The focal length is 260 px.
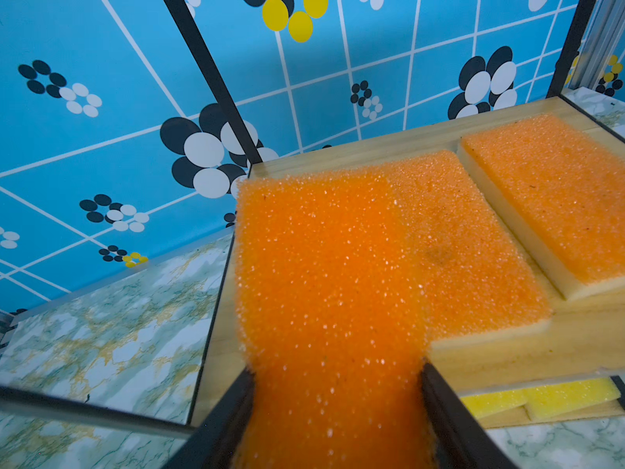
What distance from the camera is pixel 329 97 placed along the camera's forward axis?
1.365 ft

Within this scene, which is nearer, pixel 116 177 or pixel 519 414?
pixel 519 414

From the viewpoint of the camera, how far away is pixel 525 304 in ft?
0.349

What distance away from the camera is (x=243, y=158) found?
450 mm

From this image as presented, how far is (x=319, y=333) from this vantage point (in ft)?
0.288

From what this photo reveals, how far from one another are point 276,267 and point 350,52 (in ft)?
1.295

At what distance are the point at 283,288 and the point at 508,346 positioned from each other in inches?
4.21

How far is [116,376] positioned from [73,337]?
0.397 feet

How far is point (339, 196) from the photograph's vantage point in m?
0.111

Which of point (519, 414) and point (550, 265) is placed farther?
point (519, 414)

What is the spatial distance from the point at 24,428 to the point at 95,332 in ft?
0.352

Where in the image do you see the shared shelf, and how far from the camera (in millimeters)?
(555,344), 110 millimeters

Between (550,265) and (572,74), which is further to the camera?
(572,74)

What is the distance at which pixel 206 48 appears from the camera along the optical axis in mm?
194

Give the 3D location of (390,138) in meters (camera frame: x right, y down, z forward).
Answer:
(0.074, -0.084, 0.233)

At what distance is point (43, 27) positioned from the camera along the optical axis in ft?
0.980

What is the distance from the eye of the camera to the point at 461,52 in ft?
1.361

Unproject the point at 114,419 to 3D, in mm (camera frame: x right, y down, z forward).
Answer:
(-64, 56, 98)
